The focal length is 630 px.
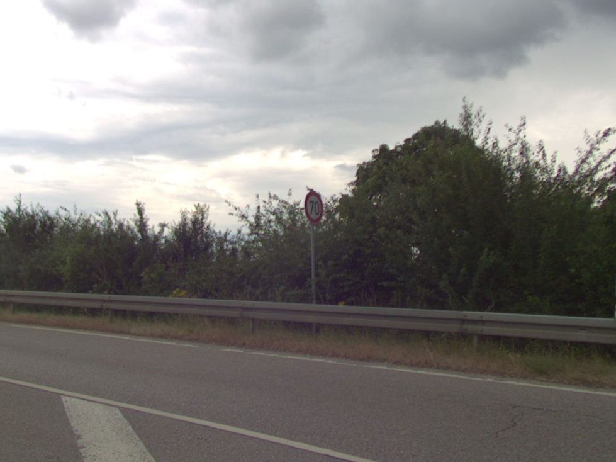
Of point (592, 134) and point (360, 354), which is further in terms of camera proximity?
point (592, 134)

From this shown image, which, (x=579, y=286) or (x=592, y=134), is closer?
(x=579, y=286)

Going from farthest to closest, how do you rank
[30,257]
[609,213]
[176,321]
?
[30,257] → [176,321] → [609,213]

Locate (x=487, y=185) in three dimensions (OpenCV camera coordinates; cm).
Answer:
(301, -75, 1151)

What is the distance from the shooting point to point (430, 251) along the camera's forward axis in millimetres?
11111

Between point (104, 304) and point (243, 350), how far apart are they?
4747mm

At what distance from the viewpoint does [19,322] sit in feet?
46.6

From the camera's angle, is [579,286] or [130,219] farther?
[130,219]

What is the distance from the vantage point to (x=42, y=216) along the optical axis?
1946 centimetres

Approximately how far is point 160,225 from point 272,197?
14.8 ft

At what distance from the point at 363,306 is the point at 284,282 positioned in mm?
1813

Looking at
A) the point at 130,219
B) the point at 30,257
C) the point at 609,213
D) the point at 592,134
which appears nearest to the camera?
the point at 609,213

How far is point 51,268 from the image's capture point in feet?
56.7

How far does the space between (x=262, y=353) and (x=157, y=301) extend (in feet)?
11.8

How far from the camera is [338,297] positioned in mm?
11983

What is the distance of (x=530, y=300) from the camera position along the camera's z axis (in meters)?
11.4

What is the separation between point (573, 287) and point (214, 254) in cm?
854

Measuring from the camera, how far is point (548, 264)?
10.3 metres

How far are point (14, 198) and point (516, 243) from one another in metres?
14.8

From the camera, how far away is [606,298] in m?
10.5

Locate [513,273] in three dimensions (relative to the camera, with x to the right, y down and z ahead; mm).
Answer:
(3294, 687, 10999)

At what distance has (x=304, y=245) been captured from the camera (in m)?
12.2

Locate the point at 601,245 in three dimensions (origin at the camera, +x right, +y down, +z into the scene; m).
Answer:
(4.25, 0.23, 10.13)
